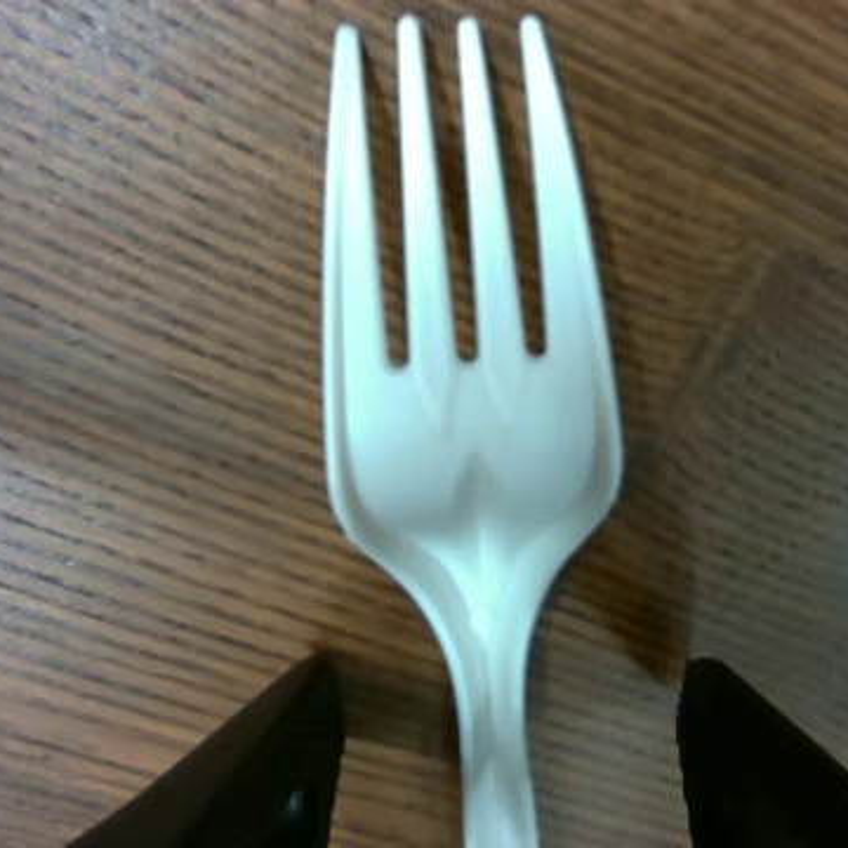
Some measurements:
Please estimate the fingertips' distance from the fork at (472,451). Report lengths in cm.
About 3.3 cm

